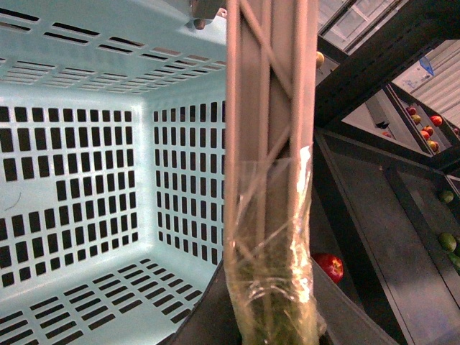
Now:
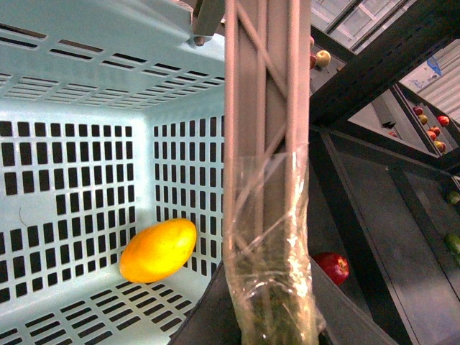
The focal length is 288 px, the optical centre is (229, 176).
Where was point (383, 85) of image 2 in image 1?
[375, 86]
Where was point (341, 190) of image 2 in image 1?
[335, 190]
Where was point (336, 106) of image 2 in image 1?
[330, 106]
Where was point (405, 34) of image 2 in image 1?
[397, 35]
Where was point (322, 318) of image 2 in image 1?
on the gripper
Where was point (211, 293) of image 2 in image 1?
on the gripper
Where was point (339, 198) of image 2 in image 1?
[333, 197]
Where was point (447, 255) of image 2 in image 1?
[441, 254]
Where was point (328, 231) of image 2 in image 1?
[323, 231]
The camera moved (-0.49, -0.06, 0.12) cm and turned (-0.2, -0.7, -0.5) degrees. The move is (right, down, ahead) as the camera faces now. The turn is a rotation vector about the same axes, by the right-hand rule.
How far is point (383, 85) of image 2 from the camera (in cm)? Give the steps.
In image 1: (375, 86)
Lens distortion: small
With the camera's turn undone = (375, 86) rotated by (0.2, 0.7, 0.5) degrees = (380, 86)
Shift in x = 380 - 383 = -3 px, too small to triangulate
Depth by eye: about 86.7 cm
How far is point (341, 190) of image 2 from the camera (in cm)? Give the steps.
In image 1: (335, 190)
Lens distortion: small
With the camera's turn undone = (335, 190) rotated by (0.2, 0.7, 0.5) degrees = (339, 190)
Shift in x = 339 - 341 = -2 px, too small to triangulate
Depth by eye: about 84.7 cm
